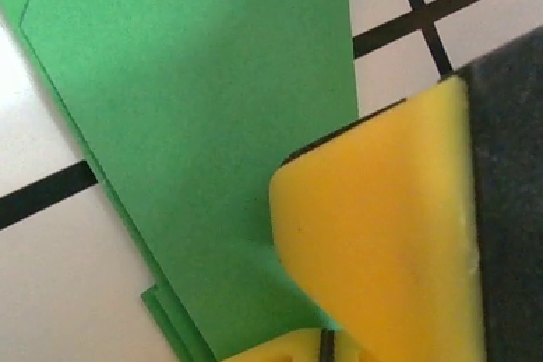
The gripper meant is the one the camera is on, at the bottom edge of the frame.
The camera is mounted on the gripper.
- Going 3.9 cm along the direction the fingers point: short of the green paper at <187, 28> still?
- Nope
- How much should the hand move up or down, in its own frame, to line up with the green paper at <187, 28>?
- 0.052 m up
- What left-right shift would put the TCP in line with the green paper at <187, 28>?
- 0.022 m left
